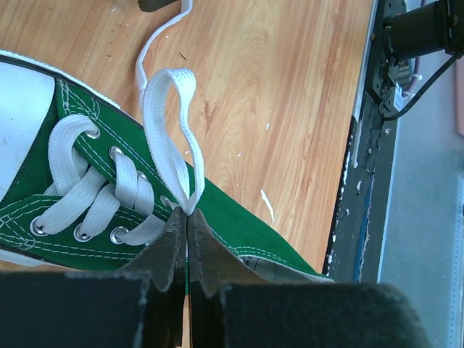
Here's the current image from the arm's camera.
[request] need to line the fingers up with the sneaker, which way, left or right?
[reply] Going by the photo, left.
